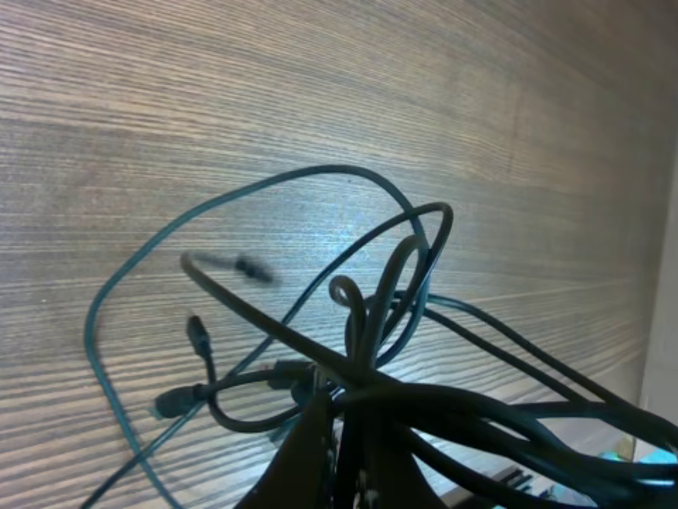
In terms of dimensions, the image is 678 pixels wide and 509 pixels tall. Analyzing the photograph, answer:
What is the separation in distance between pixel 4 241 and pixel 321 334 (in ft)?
0.67

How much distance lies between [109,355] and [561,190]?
1.623 ft

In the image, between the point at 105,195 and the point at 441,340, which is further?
the point at 441,340

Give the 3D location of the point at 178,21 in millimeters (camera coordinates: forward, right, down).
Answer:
(259, -90, -131)

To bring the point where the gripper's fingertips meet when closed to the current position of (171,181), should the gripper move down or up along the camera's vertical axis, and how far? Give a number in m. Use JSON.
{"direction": "up", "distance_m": 0.076}

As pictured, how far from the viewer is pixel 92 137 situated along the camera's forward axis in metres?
0.24

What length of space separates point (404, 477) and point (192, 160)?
24.8 centimetres

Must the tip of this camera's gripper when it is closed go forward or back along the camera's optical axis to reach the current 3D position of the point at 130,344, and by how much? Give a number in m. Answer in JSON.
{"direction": "forward", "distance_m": 0.170}

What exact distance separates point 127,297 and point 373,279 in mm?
185

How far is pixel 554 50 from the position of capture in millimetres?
486

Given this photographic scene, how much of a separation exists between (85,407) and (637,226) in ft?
2.44

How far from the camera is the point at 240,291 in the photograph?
303 mm

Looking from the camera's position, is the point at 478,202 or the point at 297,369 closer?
the point at 297,369

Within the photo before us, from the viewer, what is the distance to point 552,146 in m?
0.51

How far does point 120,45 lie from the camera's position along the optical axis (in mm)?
243

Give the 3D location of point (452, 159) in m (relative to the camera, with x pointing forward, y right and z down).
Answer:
(0.411, 0.102, -0.086)

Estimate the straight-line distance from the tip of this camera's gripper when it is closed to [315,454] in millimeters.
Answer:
29

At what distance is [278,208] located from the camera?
0.31m

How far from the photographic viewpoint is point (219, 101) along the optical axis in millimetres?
278

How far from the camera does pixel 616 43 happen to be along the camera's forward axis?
56.8 centimetres

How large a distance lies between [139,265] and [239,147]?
3.67 inches

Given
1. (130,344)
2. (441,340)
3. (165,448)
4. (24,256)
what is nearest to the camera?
(24,256)

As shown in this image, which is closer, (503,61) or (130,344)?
(130,344)

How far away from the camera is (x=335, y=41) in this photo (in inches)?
12.69

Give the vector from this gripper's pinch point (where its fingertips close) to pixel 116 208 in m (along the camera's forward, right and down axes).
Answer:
(0.157, -0.123, -0.059)

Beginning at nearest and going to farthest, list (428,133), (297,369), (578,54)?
(297,369) < (428,133) < (578,54)

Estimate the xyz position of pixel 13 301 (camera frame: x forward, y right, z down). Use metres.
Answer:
(0.229, -0.161, 0.024)
